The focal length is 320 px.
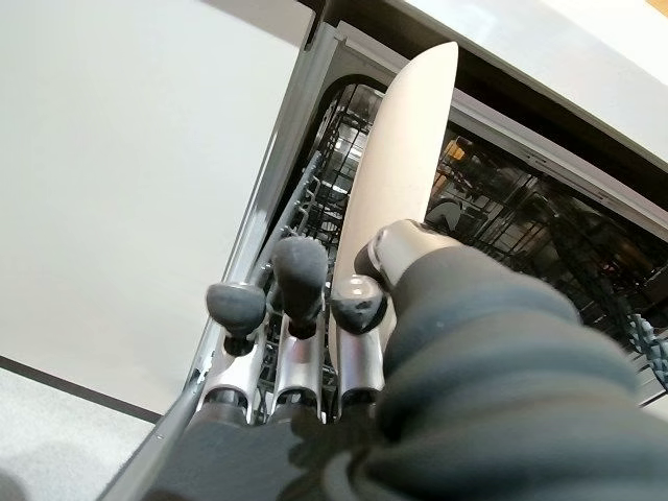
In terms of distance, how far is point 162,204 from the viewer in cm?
33.9

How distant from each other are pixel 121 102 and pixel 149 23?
72mm

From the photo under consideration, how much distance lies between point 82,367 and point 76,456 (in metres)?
0.14

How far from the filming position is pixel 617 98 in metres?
0.22

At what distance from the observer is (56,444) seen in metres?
0.51

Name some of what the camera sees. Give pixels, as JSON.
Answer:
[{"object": "plate", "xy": [403, 156]}]

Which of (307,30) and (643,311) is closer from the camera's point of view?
(307,30)

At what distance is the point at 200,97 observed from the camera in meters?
0.28

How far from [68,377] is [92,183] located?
0.41 m

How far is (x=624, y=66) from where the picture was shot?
0.21 meters

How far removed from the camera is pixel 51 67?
0.27 m

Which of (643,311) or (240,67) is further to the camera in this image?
(643,311)

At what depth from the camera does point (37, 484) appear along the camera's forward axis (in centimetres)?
46.7

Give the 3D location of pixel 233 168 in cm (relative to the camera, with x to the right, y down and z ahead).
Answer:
(-9.6, -8.5, 31.4)

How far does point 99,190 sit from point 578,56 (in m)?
0.43

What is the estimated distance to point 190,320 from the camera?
43.9 cm

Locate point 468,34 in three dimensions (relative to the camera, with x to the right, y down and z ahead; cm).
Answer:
(9.2, -14.8, 21.5)

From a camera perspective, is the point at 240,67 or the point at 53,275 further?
the point at 53,275
